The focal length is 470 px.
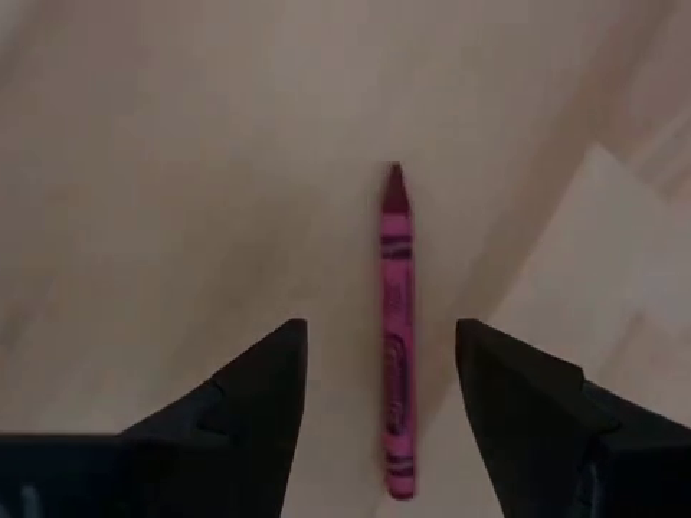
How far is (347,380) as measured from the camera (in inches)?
5.07

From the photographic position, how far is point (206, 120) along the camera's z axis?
0.371 feet

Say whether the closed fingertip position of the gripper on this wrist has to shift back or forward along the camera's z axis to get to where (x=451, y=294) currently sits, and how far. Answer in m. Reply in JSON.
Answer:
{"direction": "forward", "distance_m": 0.024}

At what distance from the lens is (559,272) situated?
14.2 centimetres

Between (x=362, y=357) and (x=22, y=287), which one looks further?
(x=362, y=357)

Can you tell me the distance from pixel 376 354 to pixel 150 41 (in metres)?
0.097

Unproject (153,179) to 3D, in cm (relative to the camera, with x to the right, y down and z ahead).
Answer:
(-4.6, -1.9, 11.2)

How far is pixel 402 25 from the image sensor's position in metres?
0.122

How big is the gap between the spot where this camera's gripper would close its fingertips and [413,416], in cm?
3.4

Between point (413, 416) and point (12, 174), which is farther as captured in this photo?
point (413, 416)

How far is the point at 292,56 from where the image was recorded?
116 millimetres

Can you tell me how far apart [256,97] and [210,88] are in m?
0.011

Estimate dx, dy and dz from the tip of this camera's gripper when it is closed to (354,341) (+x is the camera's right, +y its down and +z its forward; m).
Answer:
(-0.008, 0.003, 0.019)

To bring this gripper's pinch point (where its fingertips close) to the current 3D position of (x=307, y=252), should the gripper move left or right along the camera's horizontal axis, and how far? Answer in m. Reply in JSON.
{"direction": "left", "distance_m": 0.021}

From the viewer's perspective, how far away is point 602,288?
5.75 inches

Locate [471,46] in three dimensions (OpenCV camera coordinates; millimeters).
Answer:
(34, -58, 127)

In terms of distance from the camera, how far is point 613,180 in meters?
0.143

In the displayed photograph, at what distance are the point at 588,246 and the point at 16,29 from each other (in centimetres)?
16.0

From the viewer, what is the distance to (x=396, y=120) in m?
0.124

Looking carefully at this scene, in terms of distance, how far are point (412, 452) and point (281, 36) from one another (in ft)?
0.378

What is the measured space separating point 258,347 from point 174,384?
0.044 m

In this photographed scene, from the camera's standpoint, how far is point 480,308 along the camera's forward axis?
13.6 cm

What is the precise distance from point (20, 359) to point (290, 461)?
7.1 centimetres

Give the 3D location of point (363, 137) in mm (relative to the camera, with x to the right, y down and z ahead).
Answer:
(5, -32, 123)
